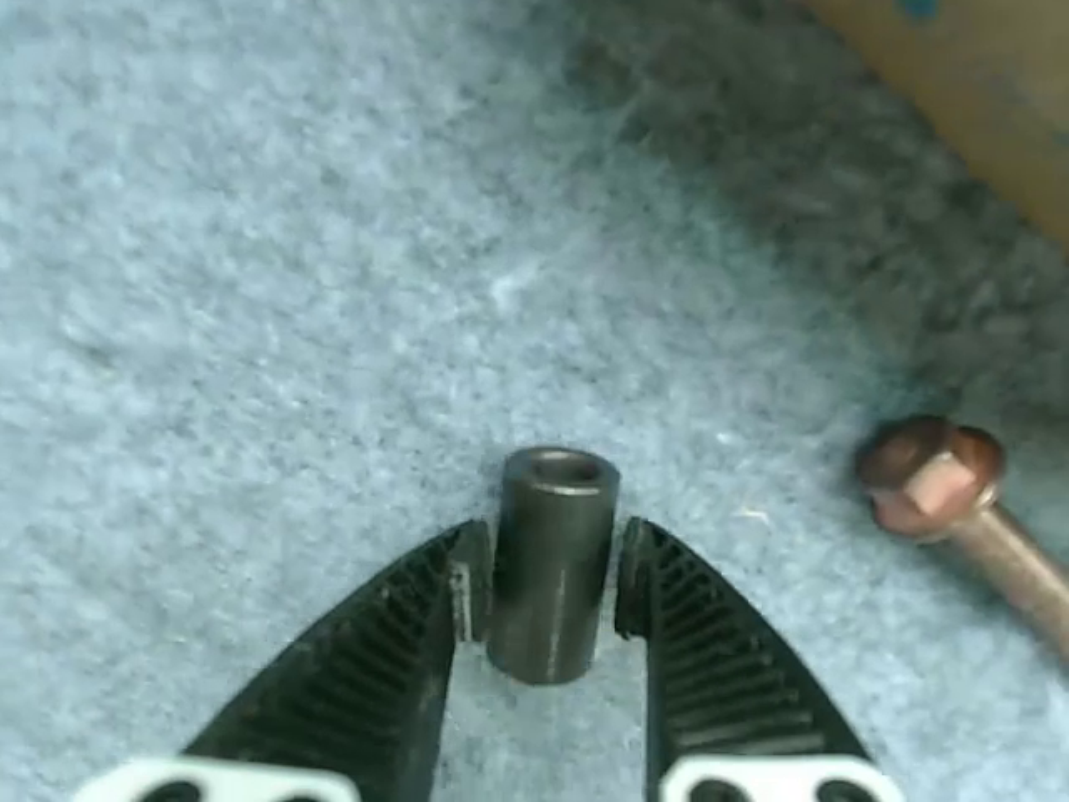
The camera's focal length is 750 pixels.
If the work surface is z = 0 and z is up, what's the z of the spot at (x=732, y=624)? ~1.1in
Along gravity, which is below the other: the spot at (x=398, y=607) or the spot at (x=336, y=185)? The spot at (x=336, y=185)
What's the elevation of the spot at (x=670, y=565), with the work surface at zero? ~0.7in
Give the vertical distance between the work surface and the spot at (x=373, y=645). ~1.3in
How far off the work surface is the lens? ~4.5in
